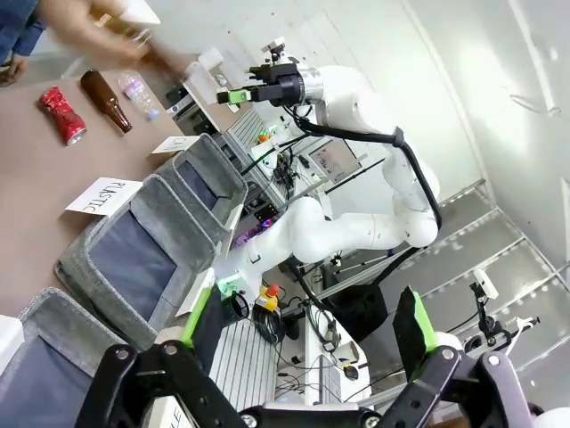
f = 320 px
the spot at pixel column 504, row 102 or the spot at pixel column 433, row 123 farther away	The spot at pixel column 433, row 123.
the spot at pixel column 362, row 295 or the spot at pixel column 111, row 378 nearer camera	The spot at pixel column 111, row 378.
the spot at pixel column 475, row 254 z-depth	2.9 metres.
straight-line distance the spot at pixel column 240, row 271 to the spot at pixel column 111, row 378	0.9 metres.
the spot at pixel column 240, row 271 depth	1.0 metres.
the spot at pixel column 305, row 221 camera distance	0.9 metres.
